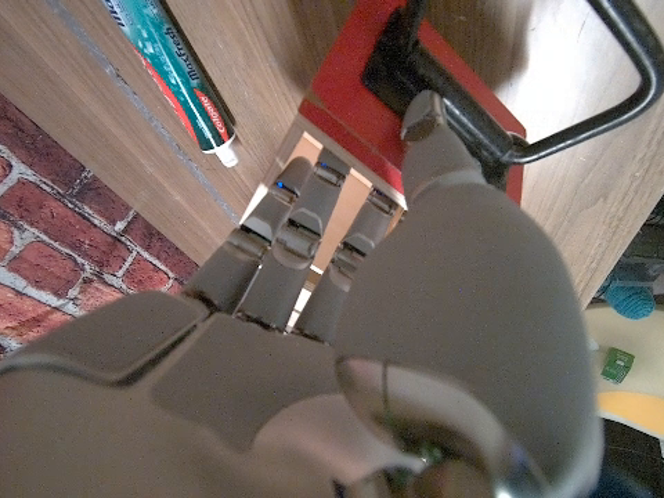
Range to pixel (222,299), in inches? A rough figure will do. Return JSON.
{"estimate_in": 4}
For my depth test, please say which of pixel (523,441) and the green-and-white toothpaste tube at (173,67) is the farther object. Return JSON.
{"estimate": "green-and-white toothpaste tube at (173,67)"}
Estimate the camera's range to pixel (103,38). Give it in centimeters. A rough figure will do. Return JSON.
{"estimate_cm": 29}
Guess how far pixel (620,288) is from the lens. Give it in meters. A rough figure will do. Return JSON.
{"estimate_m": 1.03}
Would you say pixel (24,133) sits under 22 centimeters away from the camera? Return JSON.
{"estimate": false}
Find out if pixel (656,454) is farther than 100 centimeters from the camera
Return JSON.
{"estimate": true}
